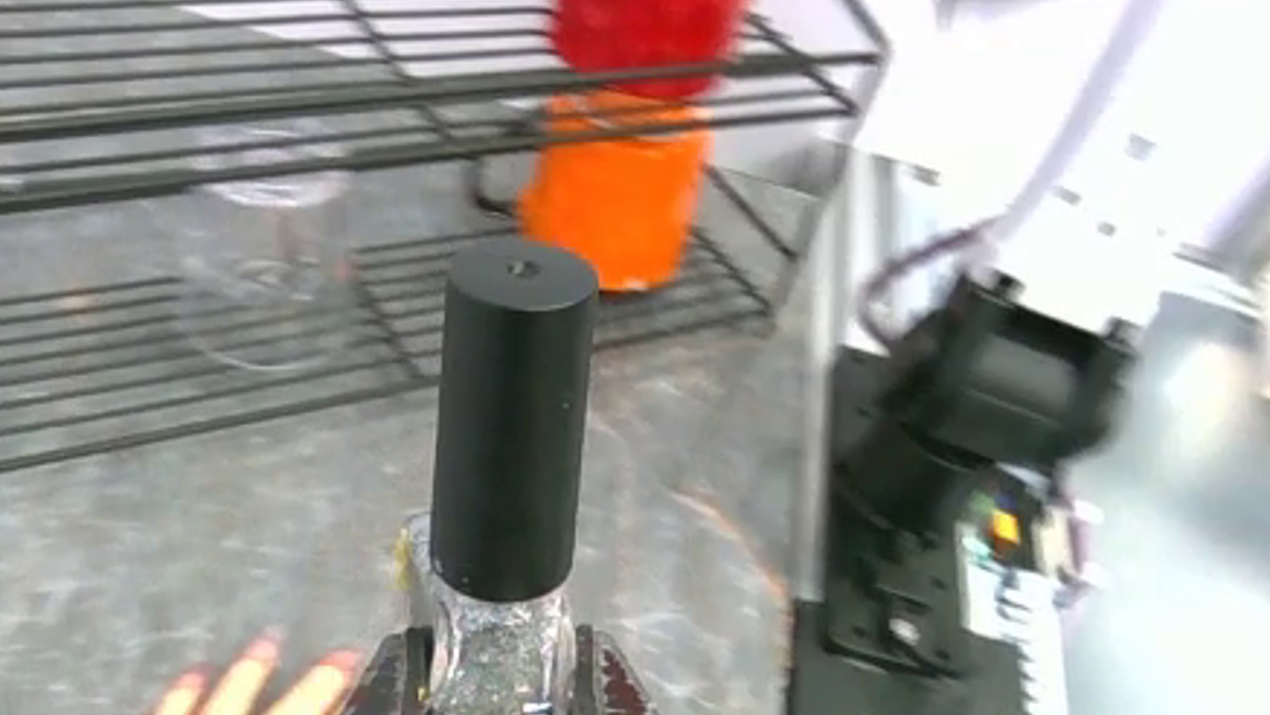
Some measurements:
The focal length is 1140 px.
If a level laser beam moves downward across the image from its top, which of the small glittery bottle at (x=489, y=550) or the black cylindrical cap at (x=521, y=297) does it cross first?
The black cylindrical cap.
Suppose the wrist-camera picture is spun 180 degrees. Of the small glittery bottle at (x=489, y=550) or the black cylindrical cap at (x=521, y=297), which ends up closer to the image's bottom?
The black cylindrical cap.
